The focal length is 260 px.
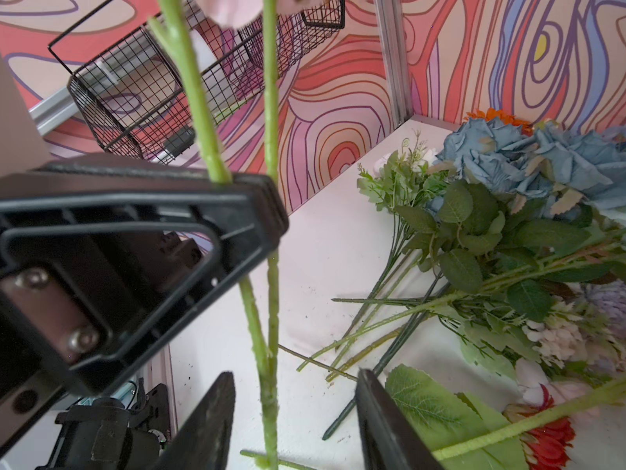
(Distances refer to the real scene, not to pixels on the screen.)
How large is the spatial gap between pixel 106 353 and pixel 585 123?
603mm

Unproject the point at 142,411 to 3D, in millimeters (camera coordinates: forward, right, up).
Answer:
(407, -278, -268)

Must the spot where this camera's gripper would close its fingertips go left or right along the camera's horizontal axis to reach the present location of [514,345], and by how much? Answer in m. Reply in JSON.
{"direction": "right", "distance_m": 0.193}

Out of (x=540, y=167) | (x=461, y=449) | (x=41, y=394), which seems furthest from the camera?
(x=540, y=167)

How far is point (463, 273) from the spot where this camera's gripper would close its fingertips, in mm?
248

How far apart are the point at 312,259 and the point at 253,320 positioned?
413 mm

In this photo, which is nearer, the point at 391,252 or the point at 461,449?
the point at 461,449

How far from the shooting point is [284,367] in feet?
1.275

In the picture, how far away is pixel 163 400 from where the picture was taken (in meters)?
0.415

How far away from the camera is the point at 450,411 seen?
0.829 feet

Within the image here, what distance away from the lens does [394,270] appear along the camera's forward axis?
40.3 centimetres

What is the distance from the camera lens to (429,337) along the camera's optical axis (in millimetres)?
346

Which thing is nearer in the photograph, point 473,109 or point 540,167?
point 540,167

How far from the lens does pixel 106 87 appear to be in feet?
1.199

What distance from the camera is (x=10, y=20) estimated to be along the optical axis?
0.994 ft

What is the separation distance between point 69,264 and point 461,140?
36.7cm

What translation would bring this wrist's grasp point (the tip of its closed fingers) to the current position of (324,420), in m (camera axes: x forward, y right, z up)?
(0.237, 0.021, -0.167)

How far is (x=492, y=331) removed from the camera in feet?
0.904

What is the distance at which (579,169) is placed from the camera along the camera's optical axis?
0.236 metres

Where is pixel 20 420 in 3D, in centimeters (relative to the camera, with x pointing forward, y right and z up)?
(7.4, -8.9, -5.3)

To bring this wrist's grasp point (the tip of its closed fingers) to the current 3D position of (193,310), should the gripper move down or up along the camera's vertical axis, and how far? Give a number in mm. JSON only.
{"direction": "up", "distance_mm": 31}

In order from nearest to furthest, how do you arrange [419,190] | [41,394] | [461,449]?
[41,394] < [461,449] < [419,190]

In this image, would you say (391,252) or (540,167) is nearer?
(540,167)

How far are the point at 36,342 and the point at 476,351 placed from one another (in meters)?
0.339

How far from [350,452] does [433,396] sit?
120mm

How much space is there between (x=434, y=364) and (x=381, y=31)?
1.960 feet

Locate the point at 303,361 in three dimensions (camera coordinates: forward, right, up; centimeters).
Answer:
(38.4, -1.6, -17.3)
